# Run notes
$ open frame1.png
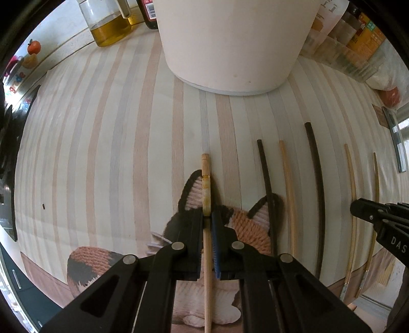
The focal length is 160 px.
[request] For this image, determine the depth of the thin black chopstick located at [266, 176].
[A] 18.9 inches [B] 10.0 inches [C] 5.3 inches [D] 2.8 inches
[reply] C
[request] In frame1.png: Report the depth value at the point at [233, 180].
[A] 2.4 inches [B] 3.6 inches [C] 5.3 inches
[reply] C
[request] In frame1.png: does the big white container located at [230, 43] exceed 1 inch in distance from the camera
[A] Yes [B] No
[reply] A
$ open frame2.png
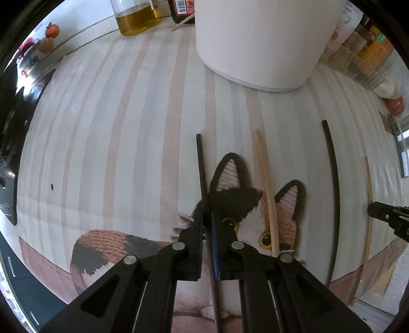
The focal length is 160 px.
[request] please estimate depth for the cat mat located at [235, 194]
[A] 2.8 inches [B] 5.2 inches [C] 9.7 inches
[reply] B
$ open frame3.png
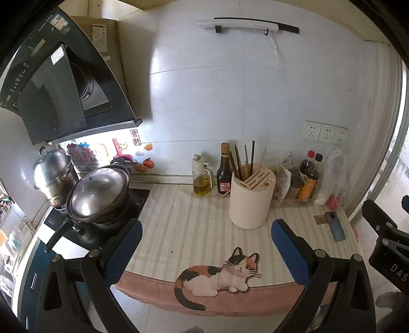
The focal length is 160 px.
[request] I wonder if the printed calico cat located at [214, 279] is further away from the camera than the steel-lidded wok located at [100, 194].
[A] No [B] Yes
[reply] A
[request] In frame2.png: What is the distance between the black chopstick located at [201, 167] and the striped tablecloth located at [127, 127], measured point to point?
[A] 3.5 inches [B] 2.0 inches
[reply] A
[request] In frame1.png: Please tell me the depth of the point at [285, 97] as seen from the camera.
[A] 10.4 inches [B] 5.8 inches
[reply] B
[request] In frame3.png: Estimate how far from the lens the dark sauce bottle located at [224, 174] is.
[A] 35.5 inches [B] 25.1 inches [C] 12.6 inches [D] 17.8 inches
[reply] B
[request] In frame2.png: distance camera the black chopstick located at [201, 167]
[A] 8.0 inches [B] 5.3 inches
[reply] B
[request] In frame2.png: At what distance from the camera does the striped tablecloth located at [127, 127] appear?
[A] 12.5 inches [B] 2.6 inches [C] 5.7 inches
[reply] C
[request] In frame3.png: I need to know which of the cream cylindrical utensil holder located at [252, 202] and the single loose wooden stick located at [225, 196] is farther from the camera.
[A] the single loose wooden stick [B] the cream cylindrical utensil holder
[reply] A
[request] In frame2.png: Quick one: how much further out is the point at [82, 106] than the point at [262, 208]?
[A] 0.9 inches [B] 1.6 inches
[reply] A
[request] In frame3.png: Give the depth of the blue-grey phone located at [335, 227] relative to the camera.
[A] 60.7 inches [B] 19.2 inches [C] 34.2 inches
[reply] B
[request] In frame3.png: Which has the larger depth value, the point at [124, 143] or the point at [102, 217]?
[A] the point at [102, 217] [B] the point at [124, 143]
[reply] B
